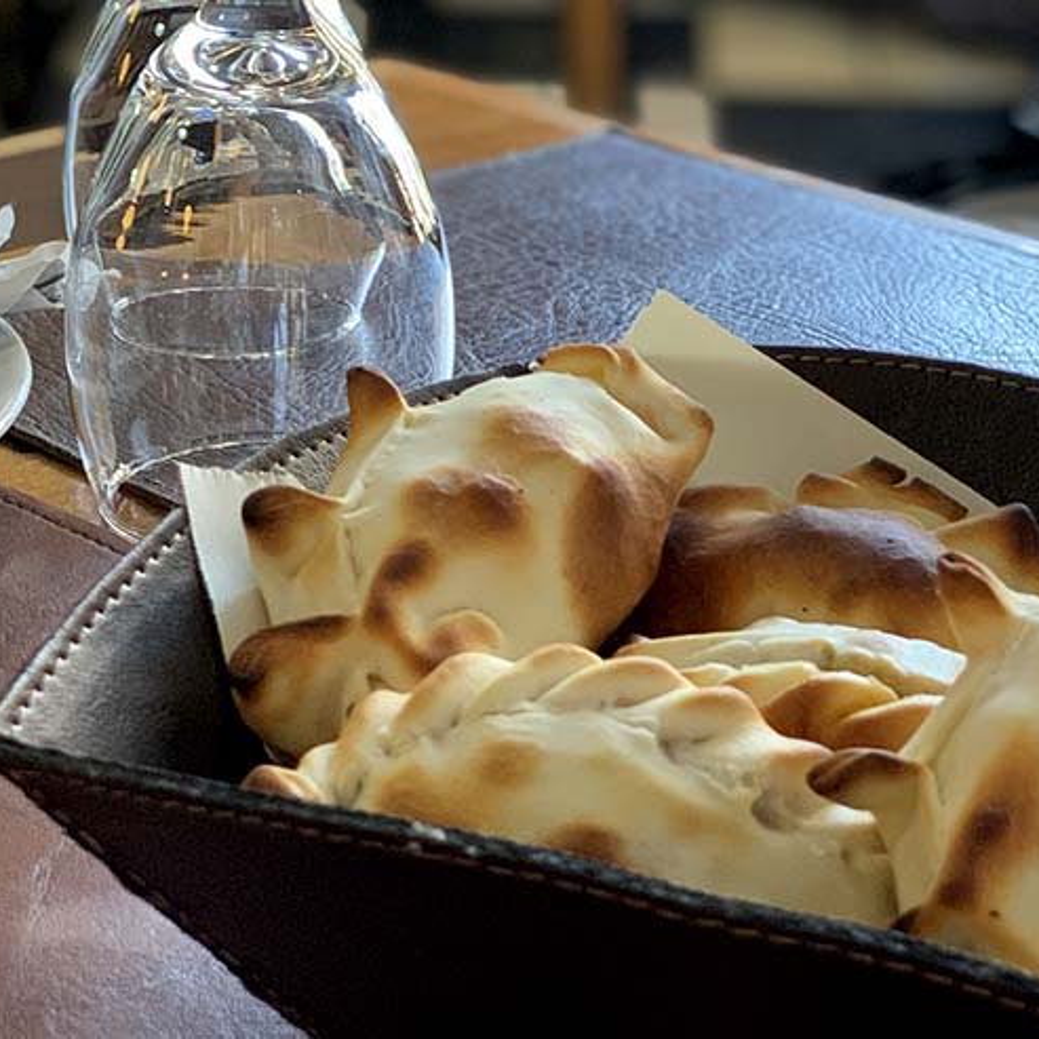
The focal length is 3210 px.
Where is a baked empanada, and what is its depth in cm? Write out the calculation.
Position in the image: (605, 778)
Endpoints: (264, 766), (877, 835)
Size in the image = sqrt((877 - 264)^2 + (835 - 766)^2) = 617 px
Real size ≈ 11.0 cm
Depth = focal length * real size / size in the image = 3210 * 11.0 / 617 = 57.2 cm
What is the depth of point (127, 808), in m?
0.55
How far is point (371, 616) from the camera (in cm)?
62.7
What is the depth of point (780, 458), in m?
0.72
